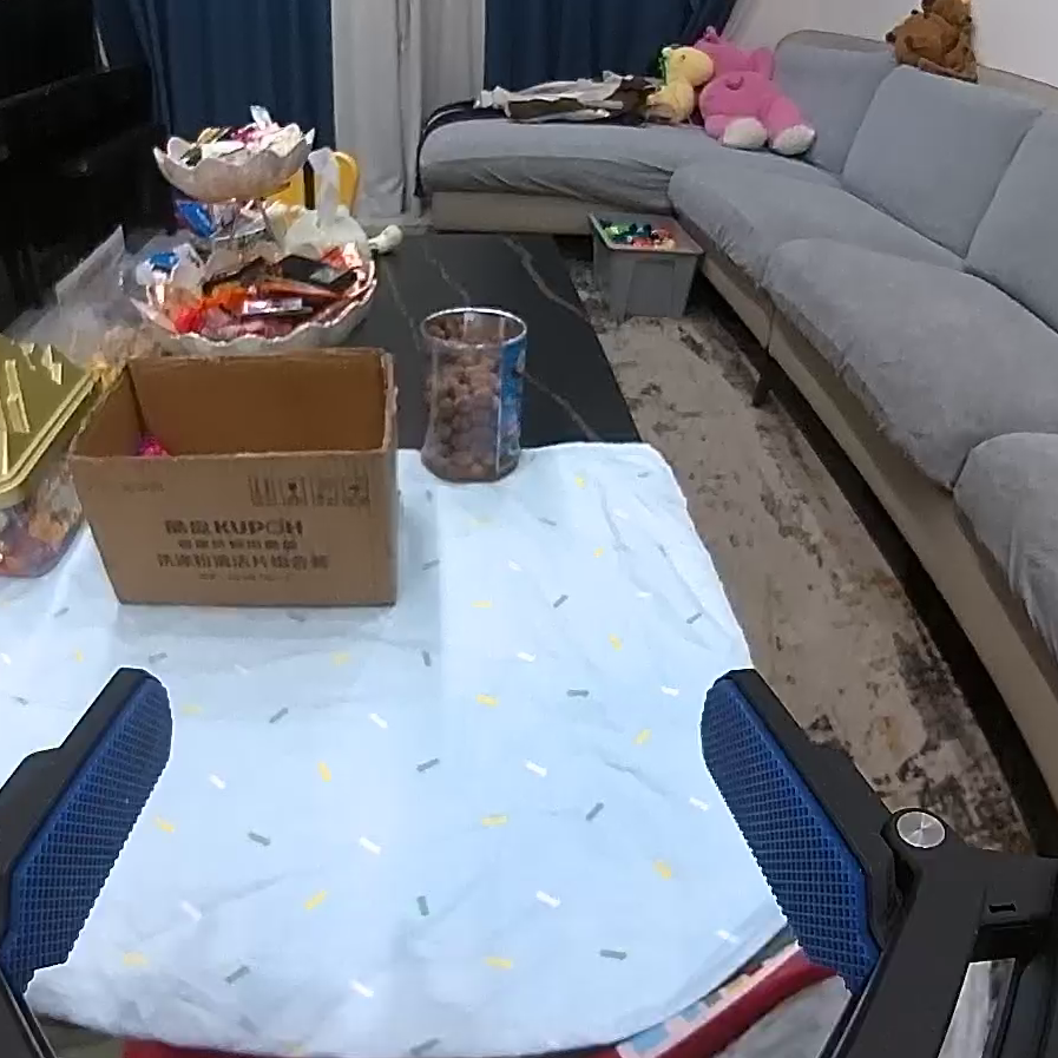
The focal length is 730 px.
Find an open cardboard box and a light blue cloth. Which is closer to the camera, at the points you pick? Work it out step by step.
Open cardboard box: pixel (244, 481), depth ≈ 48.1 cm
Light blue cloth: pixel (333, 776), depth ≈ 43.6 cm
Comparison: 43.6 < 48.1
Closer: light blue cloth
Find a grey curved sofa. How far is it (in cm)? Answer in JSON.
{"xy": [1017, 316], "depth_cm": 108.1}
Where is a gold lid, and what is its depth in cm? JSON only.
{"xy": [8, 481], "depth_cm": 52.9}
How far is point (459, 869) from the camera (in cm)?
38.2
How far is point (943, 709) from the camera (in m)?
0.87
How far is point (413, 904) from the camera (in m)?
0.36
